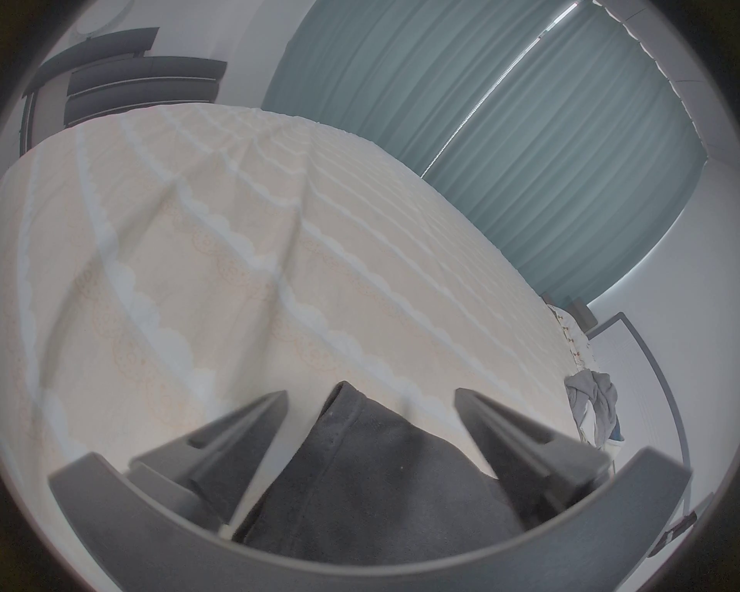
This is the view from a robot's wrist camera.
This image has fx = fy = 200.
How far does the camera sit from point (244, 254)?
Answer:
Roughly 123 mm
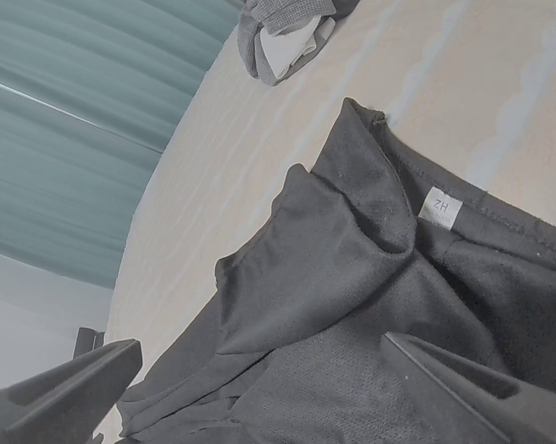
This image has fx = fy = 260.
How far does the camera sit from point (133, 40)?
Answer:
Roughly 1099 mm
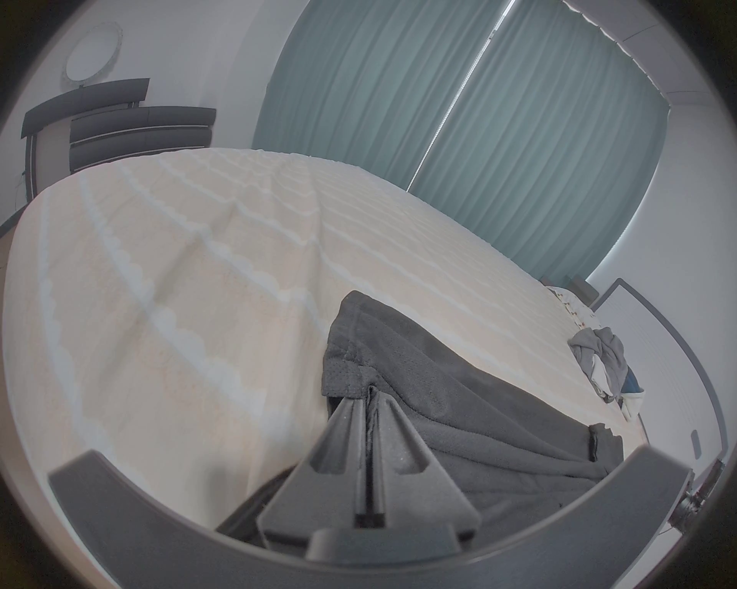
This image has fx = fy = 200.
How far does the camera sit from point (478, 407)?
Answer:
Roughly 134 mm
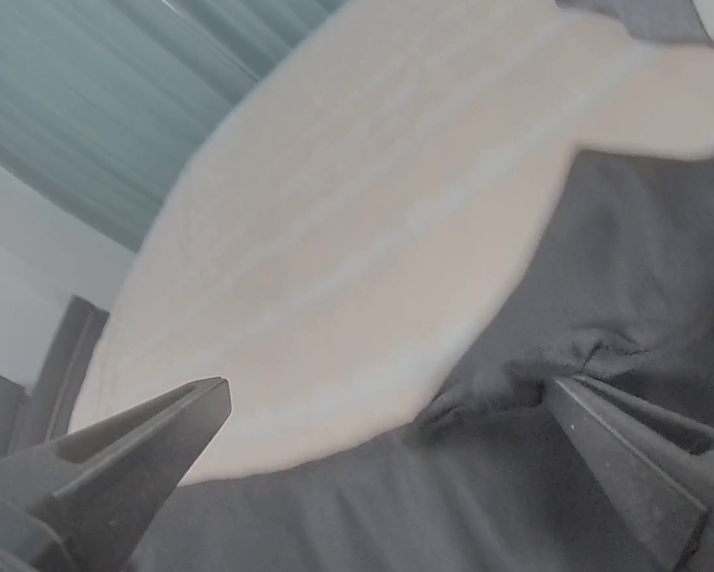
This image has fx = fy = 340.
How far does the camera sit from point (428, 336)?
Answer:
Roughly 163 mm
